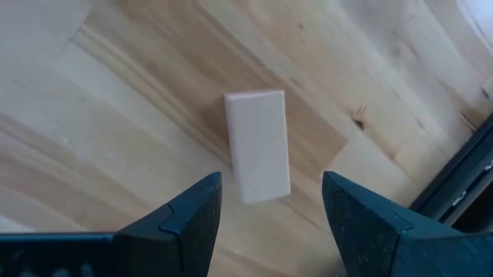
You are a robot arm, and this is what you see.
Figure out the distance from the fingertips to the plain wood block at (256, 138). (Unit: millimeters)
Estimated at 38 mm.
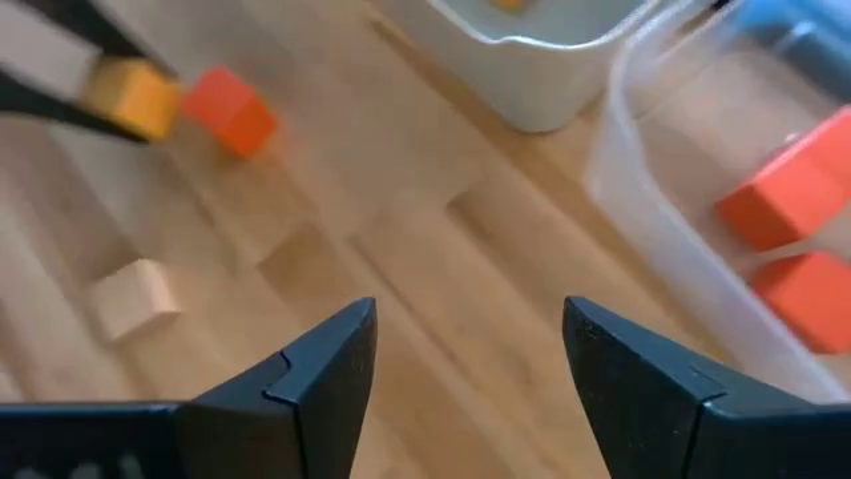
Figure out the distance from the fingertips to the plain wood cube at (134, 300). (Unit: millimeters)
Estimated at 190 mm.
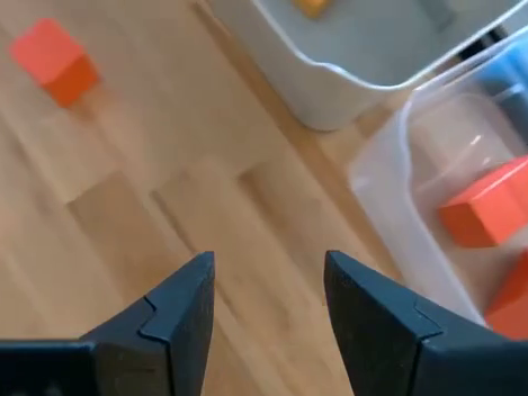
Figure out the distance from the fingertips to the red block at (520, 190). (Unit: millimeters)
Estimated at 182 mm.
